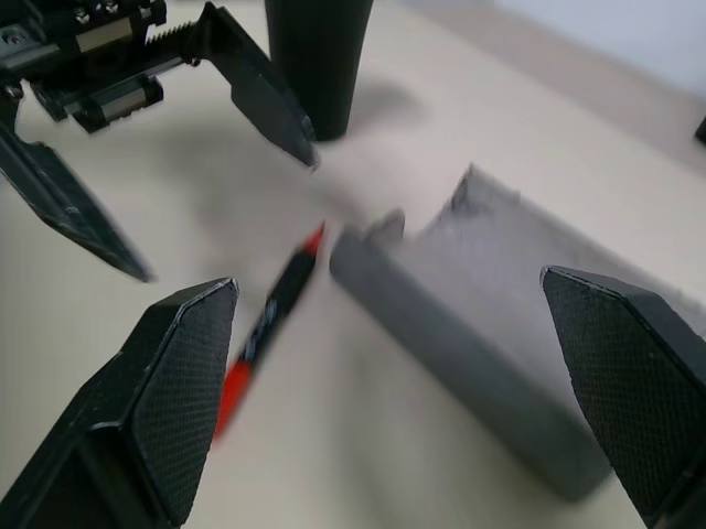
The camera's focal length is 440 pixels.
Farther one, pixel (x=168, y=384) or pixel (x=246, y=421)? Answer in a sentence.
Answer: Of pixel (x=168, y=384) and pixel (x=246, y=421), the one with the larger depth is pixel (x=246, y=421).
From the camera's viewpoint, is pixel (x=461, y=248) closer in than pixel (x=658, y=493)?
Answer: no
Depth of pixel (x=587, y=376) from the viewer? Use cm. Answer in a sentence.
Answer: Seen from the camera, pixel (x=587, y=376) lies at a depth of 8.4 centimeters.
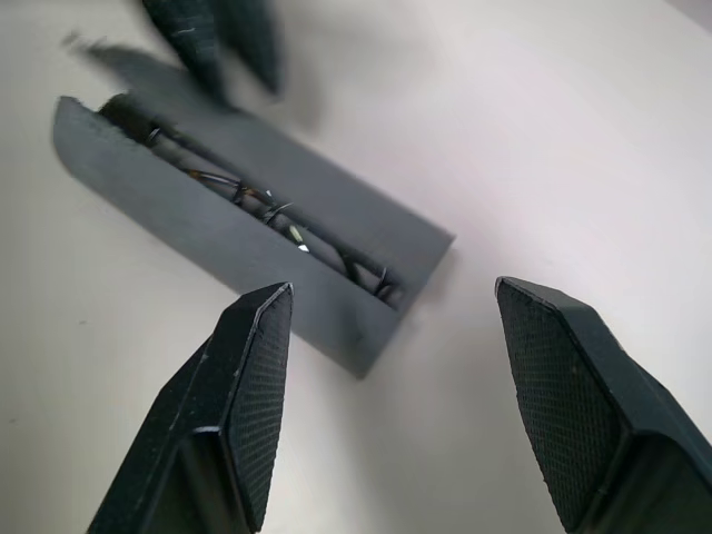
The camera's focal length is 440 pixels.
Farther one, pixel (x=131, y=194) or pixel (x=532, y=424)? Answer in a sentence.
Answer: Of pixel (x=131, y=194) and pixel (x=532, y=424), the one with the larger depth is pixel (x=131, y=194).
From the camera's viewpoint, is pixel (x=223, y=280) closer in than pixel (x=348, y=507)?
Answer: no
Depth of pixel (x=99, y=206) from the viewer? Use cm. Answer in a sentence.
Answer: Seen from the camera, pixel (x=99, y=206) lies at a depth of 18.7 centimeters.
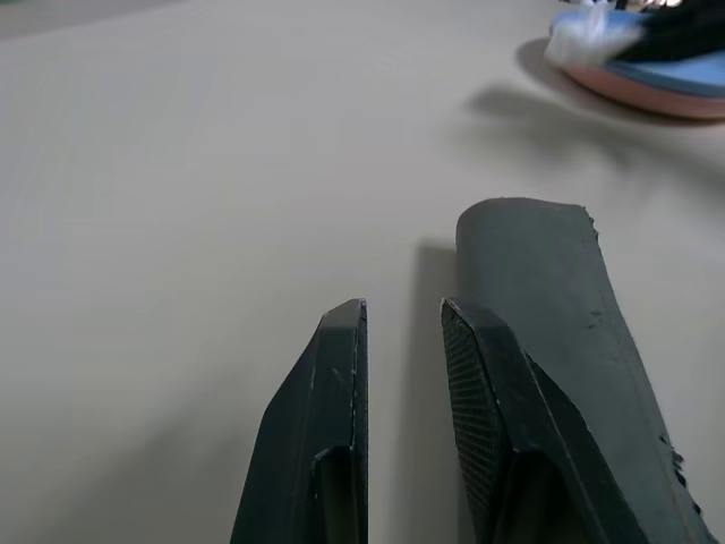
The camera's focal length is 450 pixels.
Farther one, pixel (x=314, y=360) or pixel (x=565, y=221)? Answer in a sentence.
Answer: Of pixel (x=314, y=360) and pixel (x=565, y=221), the one with the larger depth is pixel (x=565, y=221).
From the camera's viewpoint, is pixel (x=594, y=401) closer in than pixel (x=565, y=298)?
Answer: yes
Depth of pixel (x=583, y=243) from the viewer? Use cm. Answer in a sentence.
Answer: Seen from the camera, pixel (x=583, y=243) lies at a depth of 17.7 centimeters.
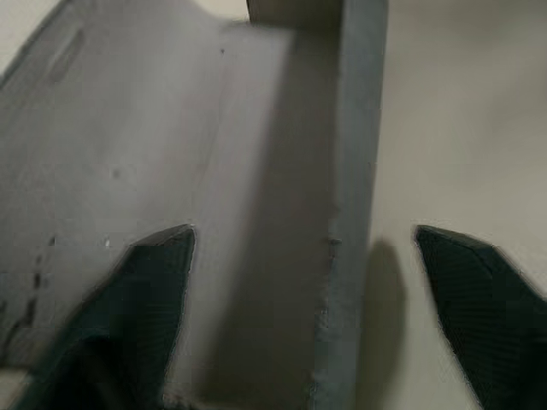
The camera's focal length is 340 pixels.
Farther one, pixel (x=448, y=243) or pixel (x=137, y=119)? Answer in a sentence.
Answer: Of pixel (x=448, y=243) and pixel (x=137, y=119), the one with the larger depth is pixel (x=137, y=119).
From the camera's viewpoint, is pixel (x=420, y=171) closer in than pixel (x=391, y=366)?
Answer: no
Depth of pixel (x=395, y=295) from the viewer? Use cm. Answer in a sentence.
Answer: Seen from the camera, pixel (x=395, y=295) lies at a depth of 10.0 centimeters.
